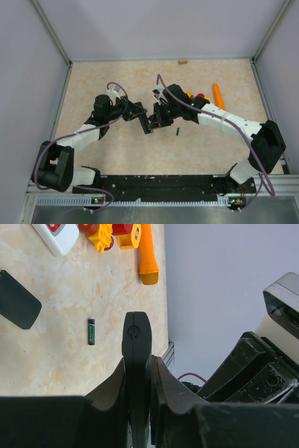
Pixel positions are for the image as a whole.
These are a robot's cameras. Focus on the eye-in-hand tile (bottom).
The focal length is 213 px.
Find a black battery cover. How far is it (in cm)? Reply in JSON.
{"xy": [11, 305], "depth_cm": 21.5}
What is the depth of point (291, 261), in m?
0.642
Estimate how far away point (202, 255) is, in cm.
73.0
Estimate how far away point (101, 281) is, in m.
0.377
